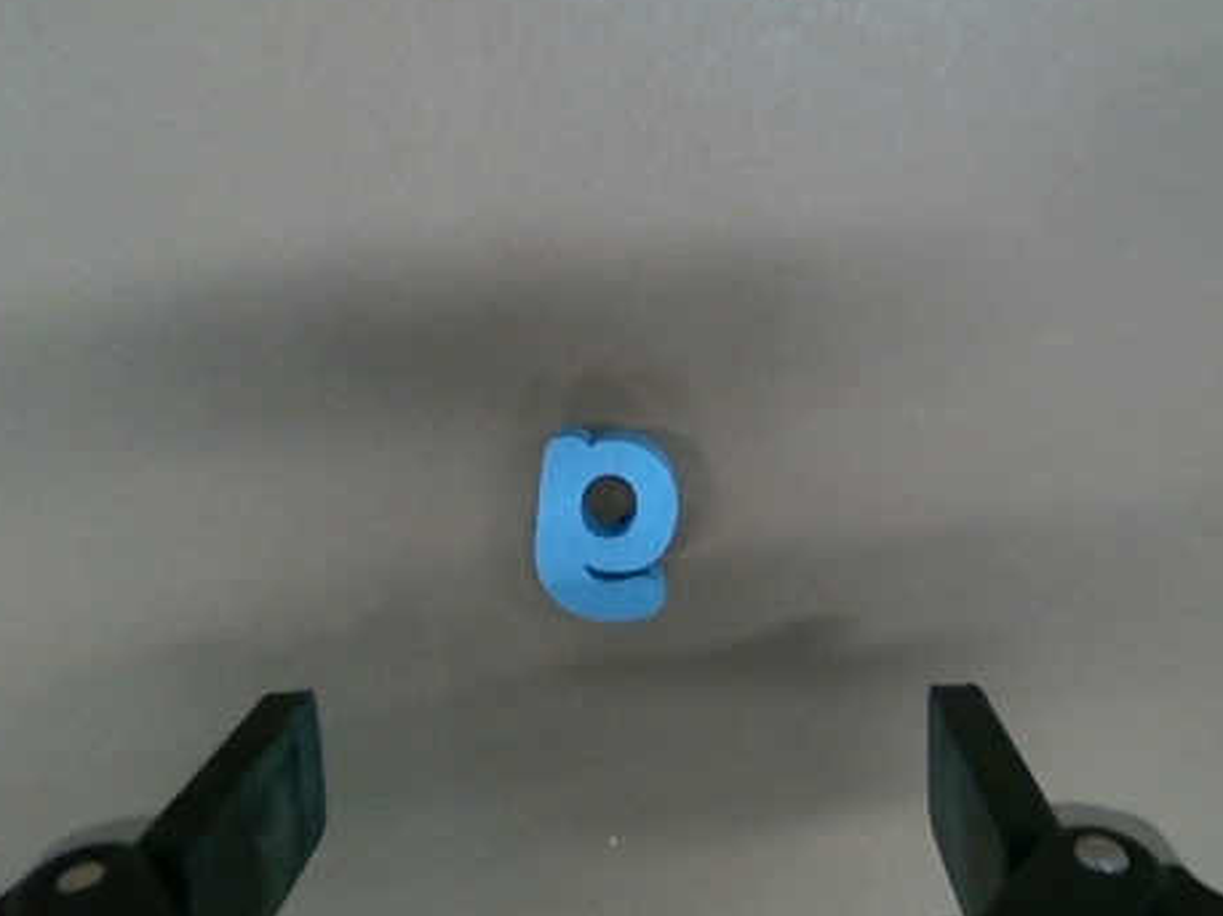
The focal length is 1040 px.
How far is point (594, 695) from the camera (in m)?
0.197
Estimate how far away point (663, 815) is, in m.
0.198
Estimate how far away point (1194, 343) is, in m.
0.182
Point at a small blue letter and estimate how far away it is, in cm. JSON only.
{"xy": [602, 575], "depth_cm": 18.1}
